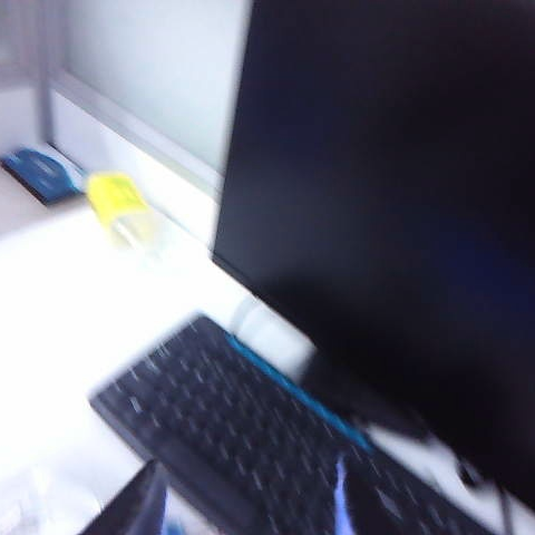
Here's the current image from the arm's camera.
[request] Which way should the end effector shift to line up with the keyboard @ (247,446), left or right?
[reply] left
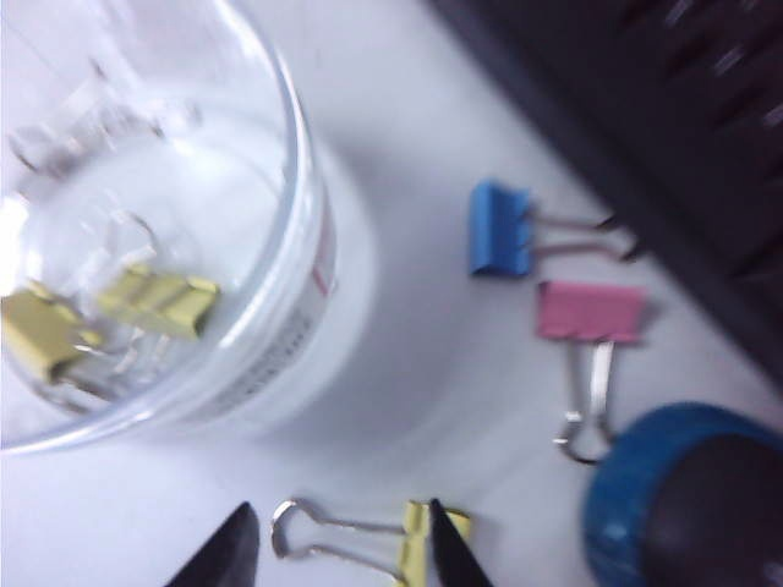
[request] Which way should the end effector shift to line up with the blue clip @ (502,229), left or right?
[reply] right
